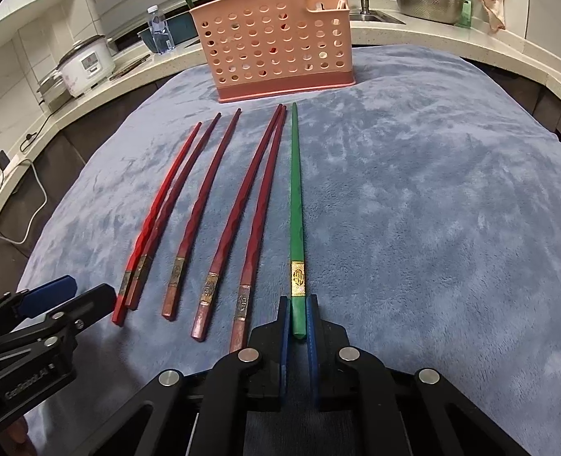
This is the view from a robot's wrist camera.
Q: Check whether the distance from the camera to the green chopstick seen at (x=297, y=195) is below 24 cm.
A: Yes
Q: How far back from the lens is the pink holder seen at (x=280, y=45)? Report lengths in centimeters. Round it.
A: 24
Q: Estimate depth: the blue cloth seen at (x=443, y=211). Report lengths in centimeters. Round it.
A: 14
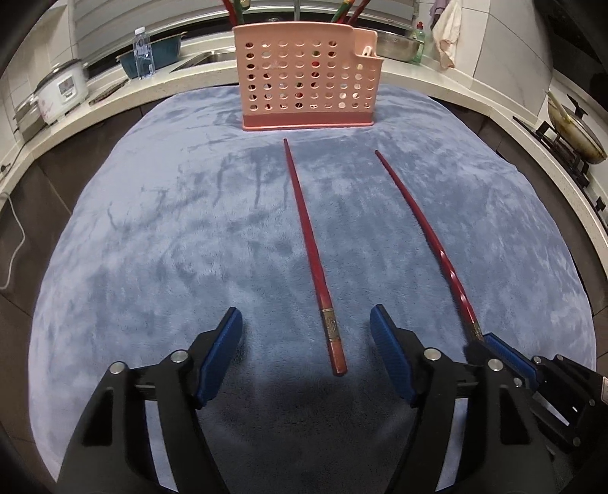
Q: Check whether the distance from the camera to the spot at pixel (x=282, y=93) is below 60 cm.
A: Yes
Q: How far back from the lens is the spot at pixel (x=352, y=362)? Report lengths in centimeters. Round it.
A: 12
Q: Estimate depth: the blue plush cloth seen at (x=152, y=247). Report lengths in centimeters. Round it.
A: 16
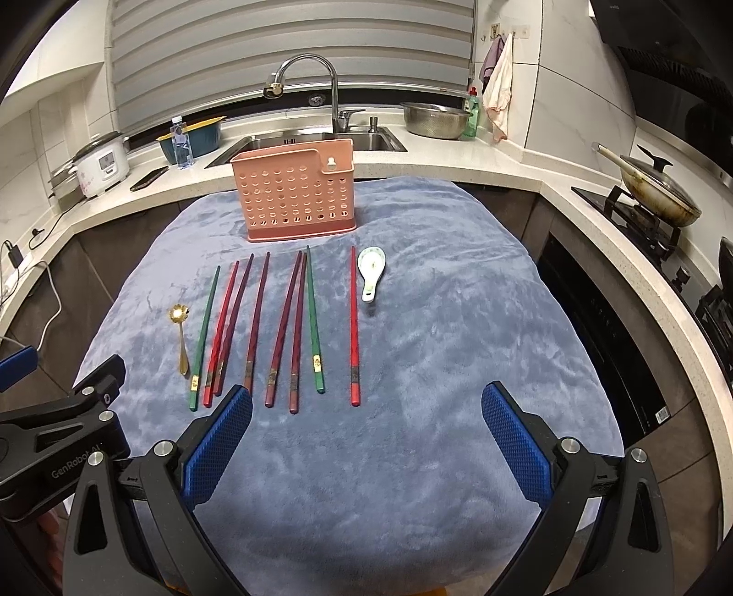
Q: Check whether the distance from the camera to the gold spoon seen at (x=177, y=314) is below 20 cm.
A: No
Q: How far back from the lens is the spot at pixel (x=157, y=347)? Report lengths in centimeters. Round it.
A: 28
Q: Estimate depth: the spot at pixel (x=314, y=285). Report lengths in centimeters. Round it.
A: 36
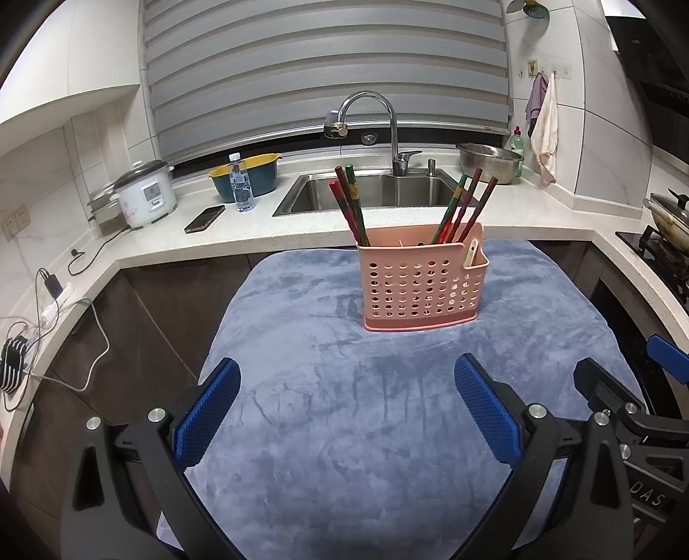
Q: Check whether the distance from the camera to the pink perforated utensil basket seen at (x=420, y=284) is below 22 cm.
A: No
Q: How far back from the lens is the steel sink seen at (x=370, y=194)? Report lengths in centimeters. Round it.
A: 101
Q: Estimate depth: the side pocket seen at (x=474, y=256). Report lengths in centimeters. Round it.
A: 37
